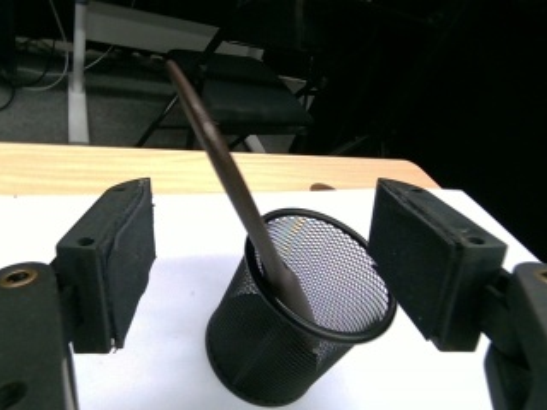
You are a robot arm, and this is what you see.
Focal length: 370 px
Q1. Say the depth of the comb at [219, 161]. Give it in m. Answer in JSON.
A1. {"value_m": 0.112}

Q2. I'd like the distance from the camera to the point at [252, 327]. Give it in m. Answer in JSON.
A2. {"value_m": 0.203}

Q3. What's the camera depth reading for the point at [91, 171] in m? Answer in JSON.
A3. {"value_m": 0.354}

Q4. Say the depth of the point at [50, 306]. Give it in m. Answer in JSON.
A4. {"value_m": 0.059}

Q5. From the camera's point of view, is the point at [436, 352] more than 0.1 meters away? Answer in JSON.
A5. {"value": true}

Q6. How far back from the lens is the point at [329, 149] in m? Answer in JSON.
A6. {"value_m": 1.533}

